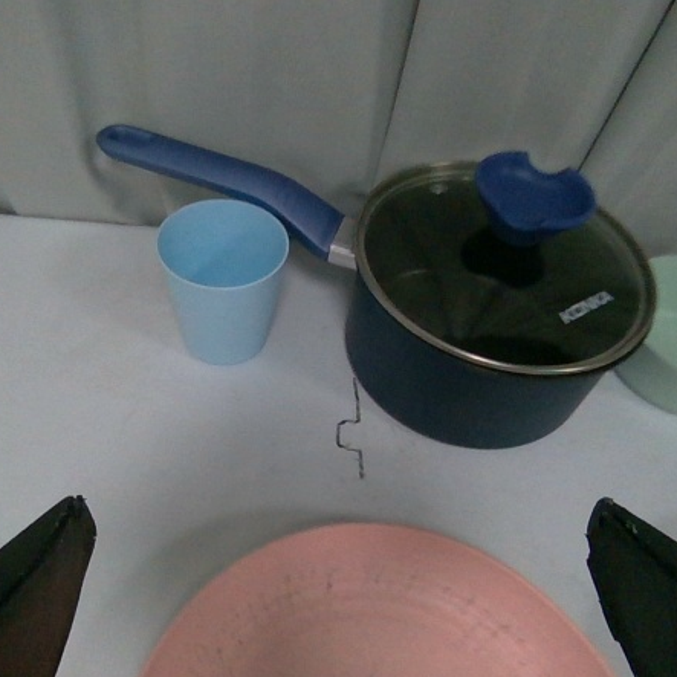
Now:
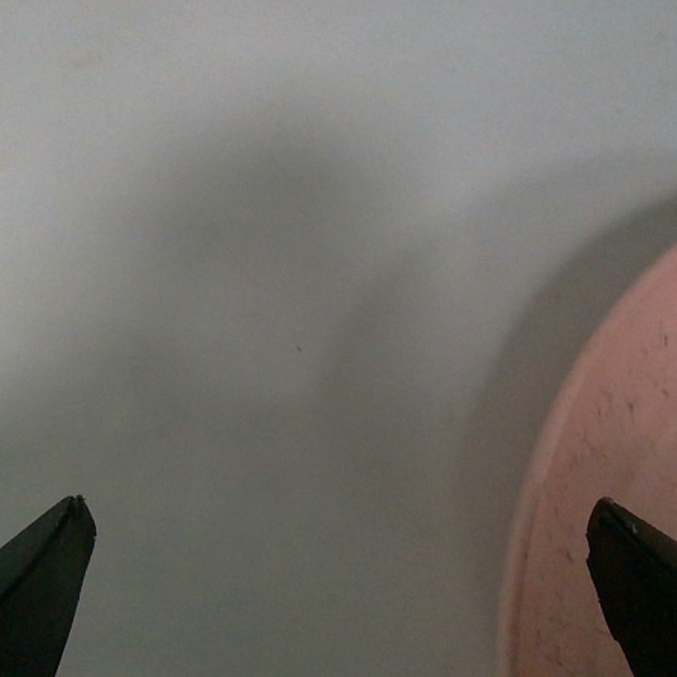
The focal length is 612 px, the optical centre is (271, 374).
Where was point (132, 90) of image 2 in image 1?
out of view
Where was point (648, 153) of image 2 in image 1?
[253, 513]
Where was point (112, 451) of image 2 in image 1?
out of view
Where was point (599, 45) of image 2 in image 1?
[237, 455]
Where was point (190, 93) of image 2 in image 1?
[27, 501]
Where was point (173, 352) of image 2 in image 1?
hidden
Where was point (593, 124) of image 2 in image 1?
[228, 499]
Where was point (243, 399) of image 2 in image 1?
hidden
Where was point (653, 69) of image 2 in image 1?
[263, 466]
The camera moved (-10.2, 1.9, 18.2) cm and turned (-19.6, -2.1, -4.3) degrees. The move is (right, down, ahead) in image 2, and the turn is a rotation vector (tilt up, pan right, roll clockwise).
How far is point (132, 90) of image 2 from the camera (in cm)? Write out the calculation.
In image 1: out of view, so can't triangulate
Depth by eye ≈ 16.5 cm
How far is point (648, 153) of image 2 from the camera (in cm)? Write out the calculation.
In image 1: (253, 513)
Lens distortion: small
With the camera's turn undone = (253, 513) rotated by (19.6, 2.1, 4.3) degrees = (273, 300)
Parallax in x = 273 − 648 = -375 px
Pixels from centre = 273 − 271 = 2 px
Depth = (focal length × move right − pixels from centre × move ahead) / parallax = (612 × (-10.2) − 2 × 18.2) / (-375) = (-6242.4 − 36.4) / (-375) = -6278.8 / (-375) = 16.7 cm
